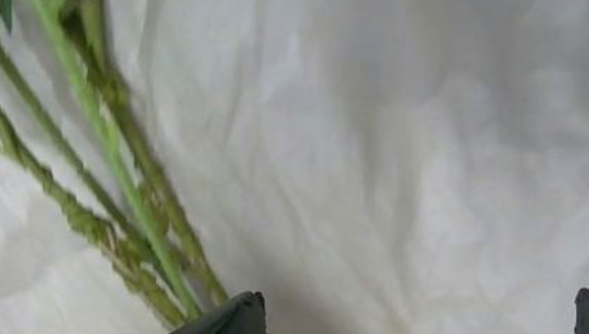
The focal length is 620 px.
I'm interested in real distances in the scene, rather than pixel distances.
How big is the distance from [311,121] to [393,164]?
1.26 inches

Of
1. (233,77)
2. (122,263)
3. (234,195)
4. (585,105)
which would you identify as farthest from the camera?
(122,263)

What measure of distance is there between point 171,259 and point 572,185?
6.89 inches

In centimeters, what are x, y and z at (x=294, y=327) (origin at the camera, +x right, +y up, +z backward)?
(0.0, -6.9, -26.5)

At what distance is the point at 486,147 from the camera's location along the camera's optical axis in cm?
18.4

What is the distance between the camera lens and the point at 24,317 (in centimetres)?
37.9

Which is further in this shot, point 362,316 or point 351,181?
point 362,316

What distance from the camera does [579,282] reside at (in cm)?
18.5

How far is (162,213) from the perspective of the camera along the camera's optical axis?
0.272 meters

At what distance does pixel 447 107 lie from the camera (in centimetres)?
18.6

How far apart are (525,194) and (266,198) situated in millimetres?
100

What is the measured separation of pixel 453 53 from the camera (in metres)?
0.178

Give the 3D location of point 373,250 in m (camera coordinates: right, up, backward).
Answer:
(0.029, -0.031, -0.224)

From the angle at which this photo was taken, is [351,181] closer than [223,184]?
Yes

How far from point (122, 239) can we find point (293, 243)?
3.19 inches

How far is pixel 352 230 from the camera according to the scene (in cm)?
22.6

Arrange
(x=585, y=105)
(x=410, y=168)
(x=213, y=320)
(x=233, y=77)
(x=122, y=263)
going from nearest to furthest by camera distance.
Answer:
(x=213, y=320)
(x=585, y=105)
(x=410, y=168)
(x=233, y=77)
(x=122, y=263)

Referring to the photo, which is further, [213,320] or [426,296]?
[426,296]

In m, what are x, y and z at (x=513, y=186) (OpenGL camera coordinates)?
(0.068, -0.006, -0.185)

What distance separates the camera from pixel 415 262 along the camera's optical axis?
0.710 ft

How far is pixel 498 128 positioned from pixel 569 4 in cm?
4.1

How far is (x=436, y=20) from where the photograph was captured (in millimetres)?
177

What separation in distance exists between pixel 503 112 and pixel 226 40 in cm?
9.7
